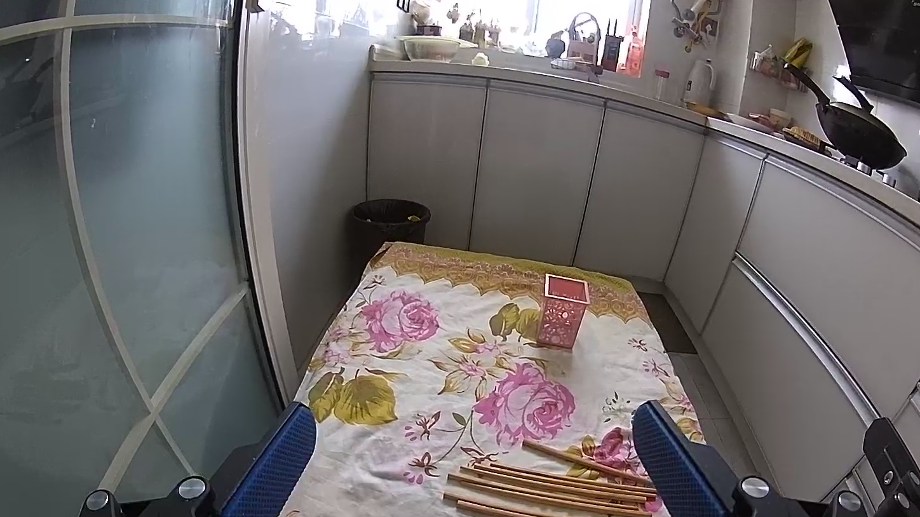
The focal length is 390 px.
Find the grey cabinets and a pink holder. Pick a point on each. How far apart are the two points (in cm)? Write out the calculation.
Grey cabinets: at (541, 169), depth ~ 131.0 cm
Pink holder: at (563, 308), depth ~ 64.9 cm
Offset across the image ~ 47.5 cm
Depth offset = 131.0 - 64.9 = 66.1 cm
Straight-line distance = sqrt(offset across the image**2 + depth offset**2) = sqrt(47.5**2 + 66.1**2) = 81.4 cm
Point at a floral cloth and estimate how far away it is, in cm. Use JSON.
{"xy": [413, 391], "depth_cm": 55.7}
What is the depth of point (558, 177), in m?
1.32
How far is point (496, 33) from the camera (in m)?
1.56
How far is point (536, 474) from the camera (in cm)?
45.1
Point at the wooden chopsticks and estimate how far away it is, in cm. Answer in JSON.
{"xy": [547, 486], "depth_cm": 43.5}
